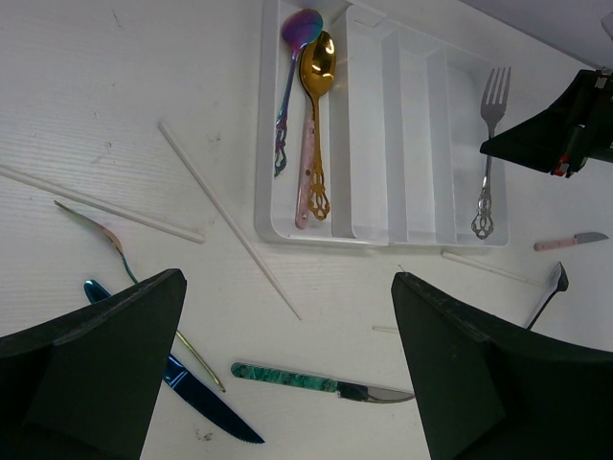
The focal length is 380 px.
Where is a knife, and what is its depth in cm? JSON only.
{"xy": [354, 392], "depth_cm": 40.1}
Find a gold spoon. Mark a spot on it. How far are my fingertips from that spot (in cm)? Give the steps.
Where the fingertips would meet: at (288, 278), depth ≈ 14.9 cm
Gold spoon: at (318, 62), depth ≈ 39.0 cm
Ahead = object depth − fingertip depth = 39.0 − 14.9 = 24.1 cm
Right of the fingertips ≈ 2.2 cm
Down from the fingertips ≈ -19.8 cm
Straight-line distance = √(ahead² + right² + down²) = √(24.1² + 2.2² + (-19.8)²) = 31.3 cm
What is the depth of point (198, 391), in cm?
32.6
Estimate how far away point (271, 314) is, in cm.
36.9
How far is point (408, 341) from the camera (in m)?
0.132
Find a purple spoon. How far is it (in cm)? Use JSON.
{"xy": [301, 29], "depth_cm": 38.6}
